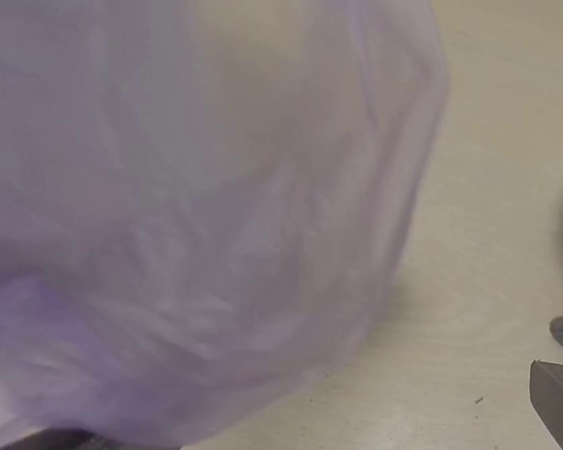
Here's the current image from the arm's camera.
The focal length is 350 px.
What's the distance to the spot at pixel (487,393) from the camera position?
About 17.3 centimeters
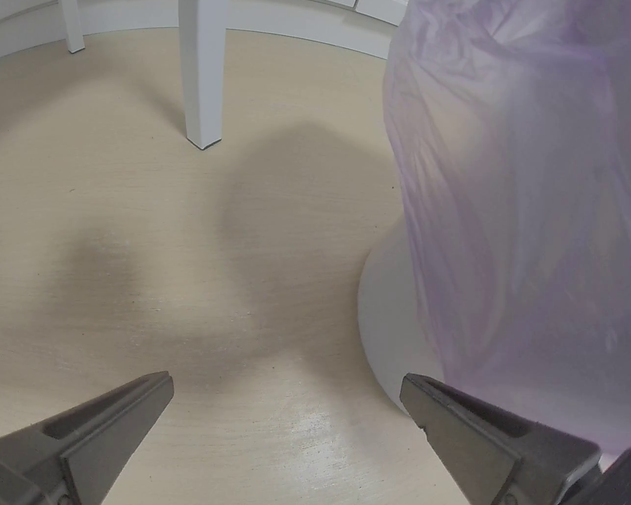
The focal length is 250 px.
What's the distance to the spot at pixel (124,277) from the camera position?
About 14.9 centimeters
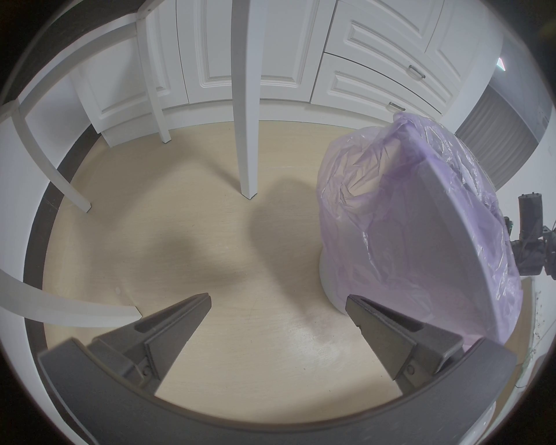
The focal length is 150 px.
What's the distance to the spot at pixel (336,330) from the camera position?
About 21.7 centimeters
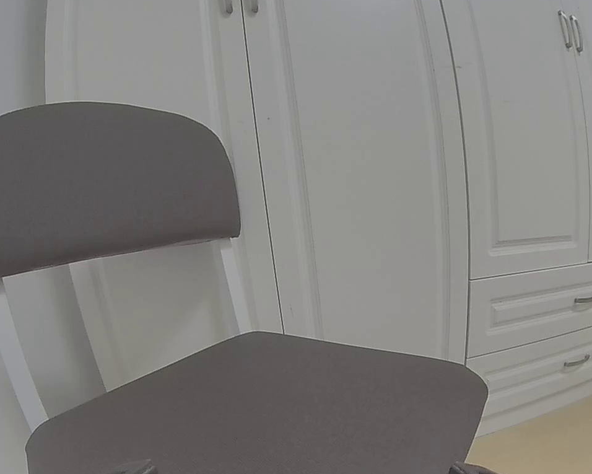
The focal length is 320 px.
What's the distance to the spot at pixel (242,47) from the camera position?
About 55.7 centimeters
